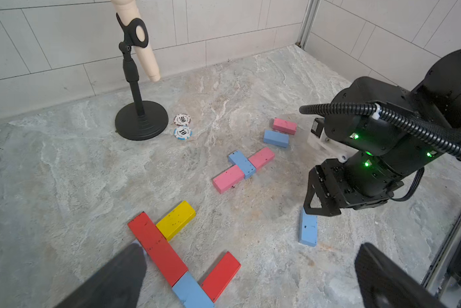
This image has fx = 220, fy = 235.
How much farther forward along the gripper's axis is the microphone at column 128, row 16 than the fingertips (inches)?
14.1 in
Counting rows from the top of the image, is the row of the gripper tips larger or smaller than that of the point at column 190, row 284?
Smaller
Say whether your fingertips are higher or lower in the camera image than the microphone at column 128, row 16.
Lower
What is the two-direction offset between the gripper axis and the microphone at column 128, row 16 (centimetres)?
Left by 21.2 cm / up by 7.0 cm
